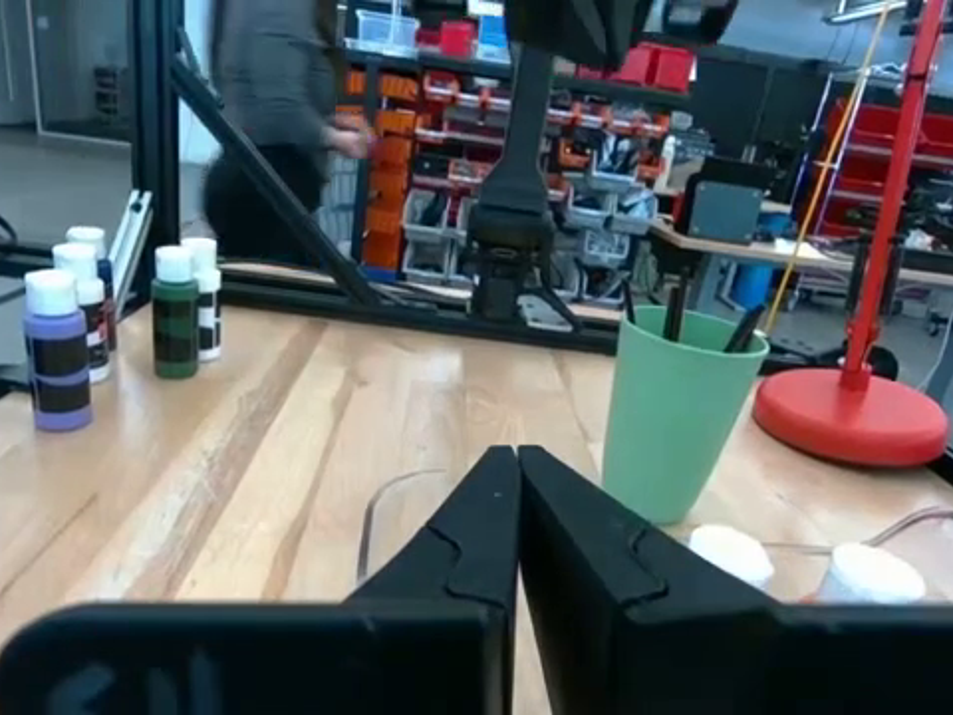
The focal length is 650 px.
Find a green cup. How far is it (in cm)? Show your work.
Location: (681, 384)
Opposite edges: (614, 387), (728, 438)
Size in pixels = sqrt((728 - 614)^2 + (438 - 387)^2) = 125 px
Actual size ≈ 7.1 cm
Depth = focal length * actual size / size in pixels = 650 * 7.1 / 125 = 36.9 cm
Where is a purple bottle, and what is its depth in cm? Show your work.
Location: (56, 318)
Opposite edges: (48, 271), (66, 429)
Size in pixels = sqrt((66 - 48)^2 + (429 - 271)^2) = 159 px
Actual size ≈ 9.9 cm
Depth = focal length * actual size / size in pixels = 650 * 9.9 / 159 = 40.5 cm
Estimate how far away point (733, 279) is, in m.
3.683
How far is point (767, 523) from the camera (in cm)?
42.2
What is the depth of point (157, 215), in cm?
63.7
